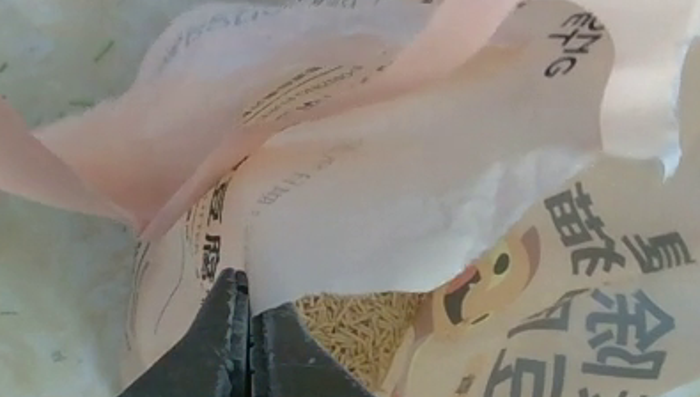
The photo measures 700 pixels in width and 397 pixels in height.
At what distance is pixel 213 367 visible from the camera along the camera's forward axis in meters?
0.095

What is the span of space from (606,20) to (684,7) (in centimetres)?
1.5

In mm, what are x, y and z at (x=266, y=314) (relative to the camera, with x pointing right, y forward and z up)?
(-14, 121, -18)

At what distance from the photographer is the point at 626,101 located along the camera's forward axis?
0.532ft

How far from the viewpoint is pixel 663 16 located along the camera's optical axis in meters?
0.158

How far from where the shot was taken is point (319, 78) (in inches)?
6.64

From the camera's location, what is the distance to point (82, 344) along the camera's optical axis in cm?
35.2

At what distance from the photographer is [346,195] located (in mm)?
146

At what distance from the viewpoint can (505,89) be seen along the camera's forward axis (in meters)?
0.158

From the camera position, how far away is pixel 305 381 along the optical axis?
92mm

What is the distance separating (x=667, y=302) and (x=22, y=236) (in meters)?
0.281

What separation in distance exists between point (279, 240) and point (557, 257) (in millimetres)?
84

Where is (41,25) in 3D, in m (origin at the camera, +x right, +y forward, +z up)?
(-0.156, 0.369, 0.087)

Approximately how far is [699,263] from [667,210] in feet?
0.046

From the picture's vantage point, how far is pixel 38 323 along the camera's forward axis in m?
0.346

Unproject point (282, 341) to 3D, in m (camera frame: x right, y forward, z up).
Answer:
(-0.010, 0.107, -0.020)
